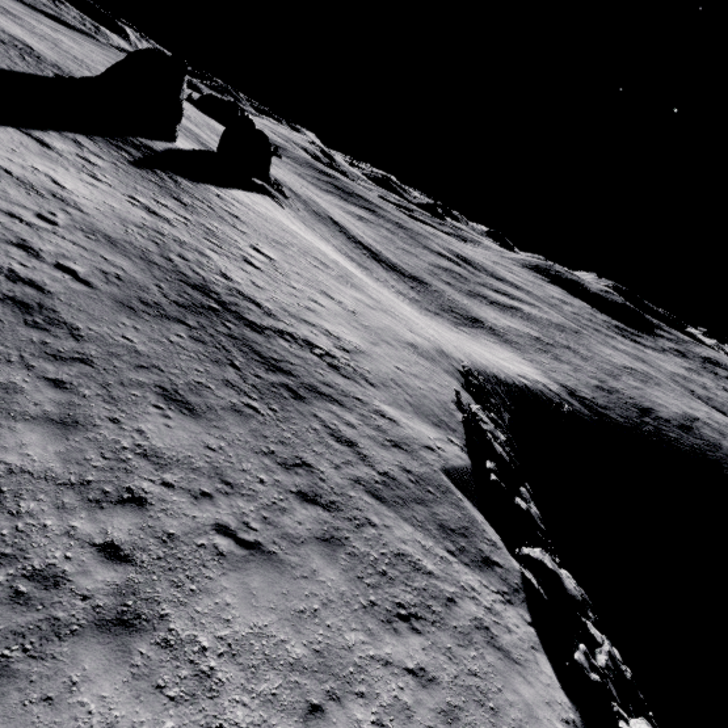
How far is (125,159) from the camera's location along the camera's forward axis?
24615 mm

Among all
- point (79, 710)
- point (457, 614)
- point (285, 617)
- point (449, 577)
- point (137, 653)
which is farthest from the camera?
point (449, 577)

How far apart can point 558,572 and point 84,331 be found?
47.3 ft

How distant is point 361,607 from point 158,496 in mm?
4443

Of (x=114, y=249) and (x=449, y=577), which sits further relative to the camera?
(x=114, y=249)

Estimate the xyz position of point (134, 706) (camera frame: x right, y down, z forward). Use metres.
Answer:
(-2.92, 4.35, 5.28)

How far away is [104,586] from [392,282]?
65.9 m

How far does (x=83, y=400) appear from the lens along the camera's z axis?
873 cm

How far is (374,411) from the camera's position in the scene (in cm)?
1515

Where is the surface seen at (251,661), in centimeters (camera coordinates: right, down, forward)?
(-173, 453, 640)

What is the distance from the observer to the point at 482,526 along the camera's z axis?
42.2 ft

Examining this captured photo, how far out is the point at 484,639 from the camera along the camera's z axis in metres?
9.09

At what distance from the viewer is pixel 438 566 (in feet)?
33.9

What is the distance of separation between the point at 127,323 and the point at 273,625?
8874 millimetres

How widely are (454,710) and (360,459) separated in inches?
236

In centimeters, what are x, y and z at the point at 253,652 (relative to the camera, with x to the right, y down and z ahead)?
(-172, 448, 653)

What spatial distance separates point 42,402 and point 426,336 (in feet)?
86.6

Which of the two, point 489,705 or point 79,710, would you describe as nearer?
point 79,710

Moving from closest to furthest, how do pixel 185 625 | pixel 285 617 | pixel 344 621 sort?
1. pixel 185 625
2. pixel 285 617
3. pixel 344 621

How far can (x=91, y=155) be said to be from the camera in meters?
22.0

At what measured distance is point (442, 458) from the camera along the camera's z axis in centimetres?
1505

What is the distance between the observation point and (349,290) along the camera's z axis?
28676 millimetres
